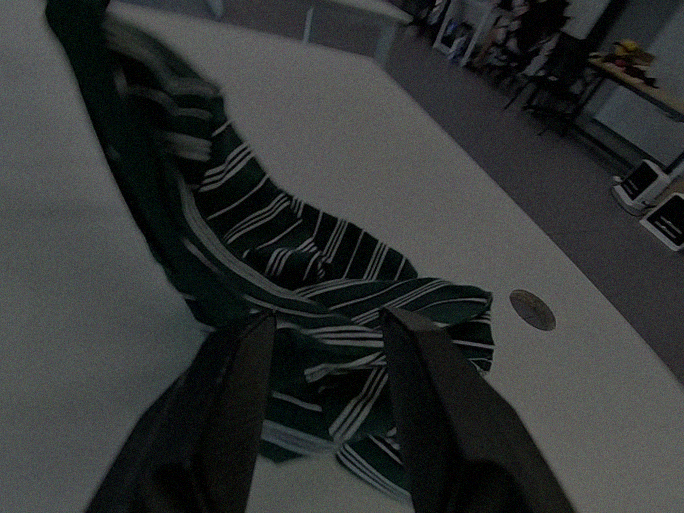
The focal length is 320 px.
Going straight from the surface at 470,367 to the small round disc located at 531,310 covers 12.4 inches.
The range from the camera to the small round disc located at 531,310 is 13.2 inches.
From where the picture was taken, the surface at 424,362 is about 2.7 inches away.
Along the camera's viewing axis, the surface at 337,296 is 9.7 inches out.
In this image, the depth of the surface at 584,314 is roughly 13.8 inches.
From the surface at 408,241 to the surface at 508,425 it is 12.0 inches.
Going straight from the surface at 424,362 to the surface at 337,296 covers 7.0 inches.
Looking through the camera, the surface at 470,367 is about 2.7 inches away.
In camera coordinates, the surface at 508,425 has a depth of 2.4 inches.
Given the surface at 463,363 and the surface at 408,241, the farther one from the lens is the surface at 408,241.
